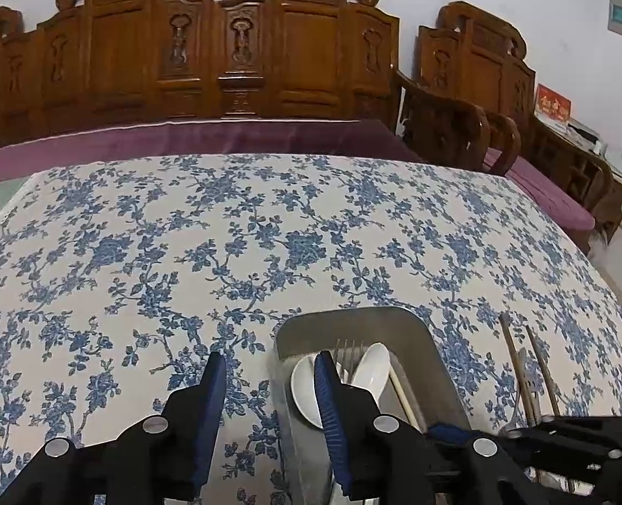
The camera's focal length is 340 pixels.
Given the point at x=87, y=89 and the point at x=533, y=100, the farther one from the lens is the point at x=533, y=100.
Seen from the camera, the point at x=499, y=199 lies at a depth of 61.7 cm.
From the viewpoint of this photo, the point at x=184, y=423 is 7.7 cm away.
Between the point at x=533, y=160 and the point at x=482, y=53, the one that lies farther from the camera is the point at x=533, y=160.
From the look of it, the point at x=410, y=12 is 106.4 cm from the camera.
In the real scene, the point at x=533, y=100 and the point at x=482, y=53 are separated by 39.1 cm, point to point.
The point at x=533, y=160 and the point at x=87, y=89 are 195.7 cm apart.
